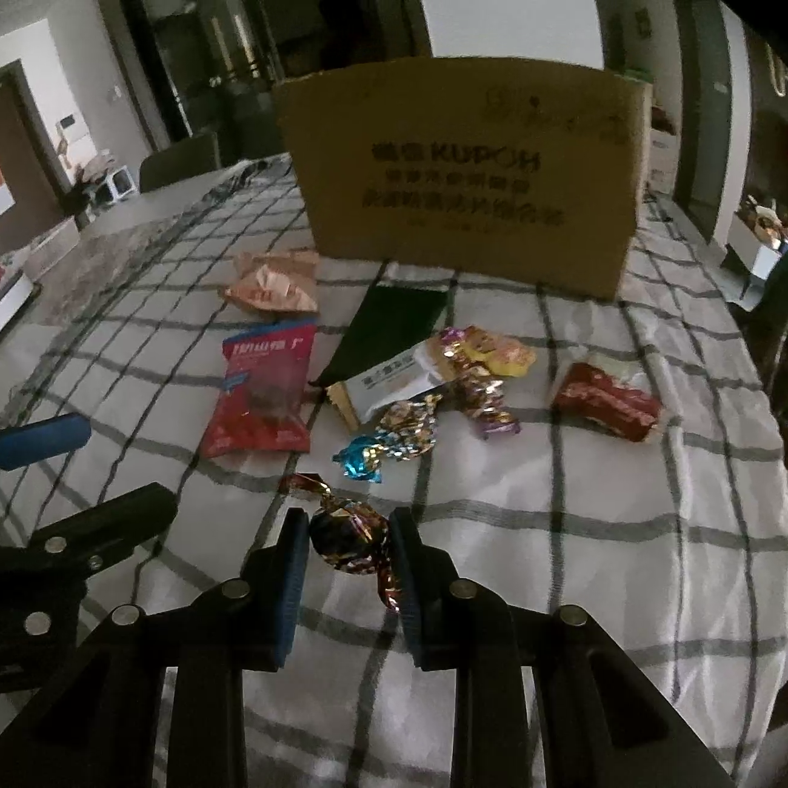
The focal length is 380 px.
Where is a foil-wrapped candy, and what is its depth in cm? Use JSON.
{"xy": [404, 430], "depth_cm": 15.4}
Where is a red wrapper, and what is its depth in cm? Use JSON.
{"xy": [590, 392], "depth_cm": 14.4}
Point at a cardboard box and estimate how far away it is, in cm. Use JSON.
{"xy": [509, 168], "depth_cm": 16.1}
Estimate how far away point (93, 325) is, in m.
0.33
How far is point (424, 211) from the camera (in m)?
0.21
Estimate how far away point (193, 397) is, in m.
0.22
